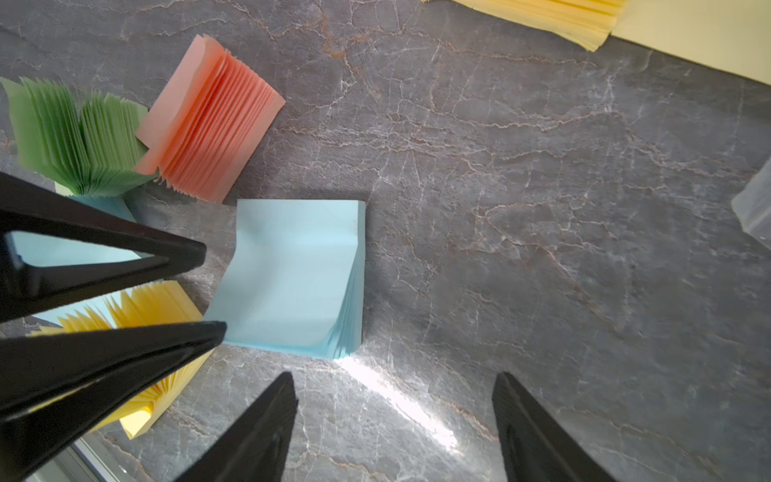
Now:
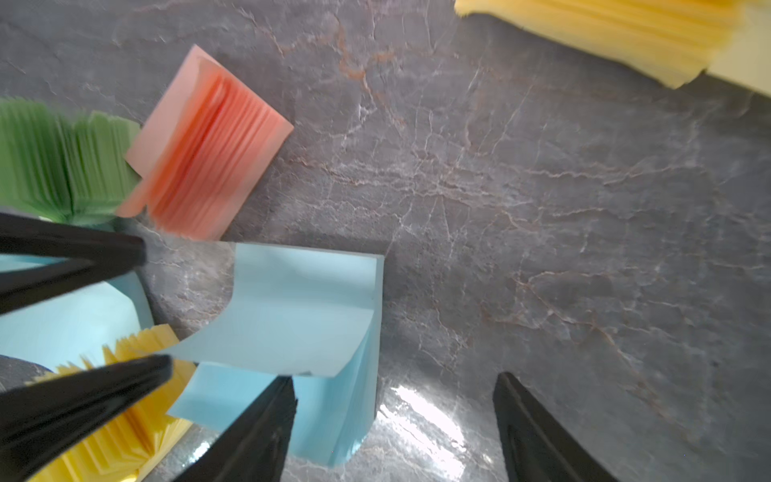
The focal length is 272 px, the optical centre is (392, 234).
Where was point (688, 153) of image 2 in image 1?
[606, 101]
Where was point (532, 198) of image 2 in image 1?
[485, 146]
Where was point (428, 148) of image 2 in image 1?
[400, 111]
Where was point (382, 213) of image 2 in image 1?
[363, 168]
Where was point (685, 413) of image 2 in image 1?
[611, 308]
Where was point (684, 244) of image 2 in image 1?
[606, 174]
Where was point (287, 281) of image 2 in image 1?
[282, 232]
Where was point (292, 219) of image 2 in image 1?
[286, 179]
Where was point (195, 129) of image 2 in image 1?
[202, 97]
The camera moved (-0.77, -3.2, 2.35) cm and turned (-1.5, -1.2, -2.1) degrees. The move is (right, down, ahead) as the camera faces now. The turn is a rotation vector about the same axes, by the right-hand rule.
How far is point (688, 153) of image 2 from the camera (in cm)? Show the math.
Match in image 1: (606, 101)
Lens distortion: small, but non-square pixels can throw off triangulation
Depth by eye ≈ 11.3 cm
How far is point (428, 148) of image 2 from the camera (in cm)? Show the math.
Match in image 1: (400, 111)
Lens distortion: small, but non-square pixels can throw off triangulation
Depth by eye ≈ 13.8 cm
